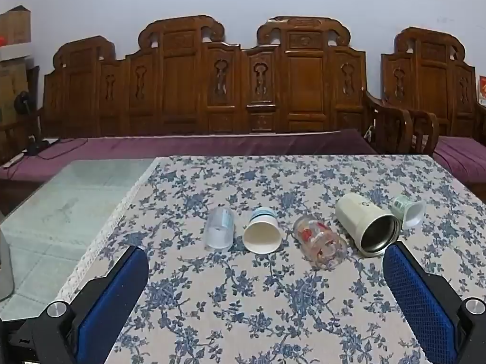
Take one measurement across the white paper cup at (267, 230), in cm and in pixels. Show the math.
Physical size: about 6.8 cm
Edges: (244, 230), (281, 230)
Size in pixels = 281 - 244 = 37 px
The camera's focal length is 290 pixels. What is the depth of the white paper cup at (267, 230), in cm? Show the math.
Distance = focal length * physical size / size in pixels = 290 * 6.8 / 37 = 53.3 cm
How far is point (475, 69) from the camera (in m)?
1.507
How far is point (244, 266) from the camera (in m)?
0.505
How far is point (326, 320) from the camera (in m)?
0.387
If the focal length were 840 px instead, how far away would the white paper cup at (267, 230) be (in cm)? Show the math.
Distance = focal length * physical size / size in pixels = 840 * 6.8 / 37 = 154.4 cm
